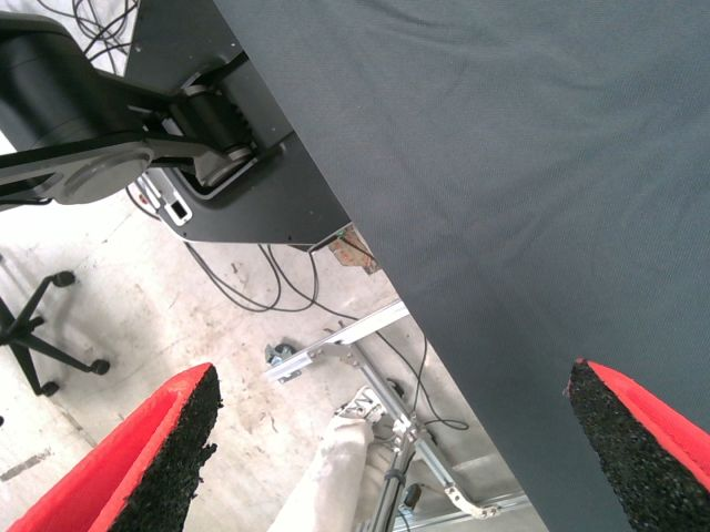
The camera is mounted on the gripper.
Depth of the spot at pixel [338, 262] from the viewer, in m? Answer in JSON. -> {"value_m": 1.351}
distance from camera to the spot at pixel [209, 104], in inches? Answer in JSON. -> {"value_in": 33.6}
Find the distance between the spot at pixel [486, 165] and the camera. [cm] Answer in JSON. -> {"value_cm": 21.9}
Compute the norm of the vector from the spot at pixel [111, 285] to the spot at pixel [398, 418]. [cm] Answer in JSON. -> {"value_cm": 127.2}
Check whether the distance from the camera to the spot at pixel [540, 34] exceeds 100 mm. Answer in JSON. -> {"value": true}
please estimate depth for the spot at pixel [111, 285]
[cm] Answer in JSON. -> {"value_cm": 173.9}
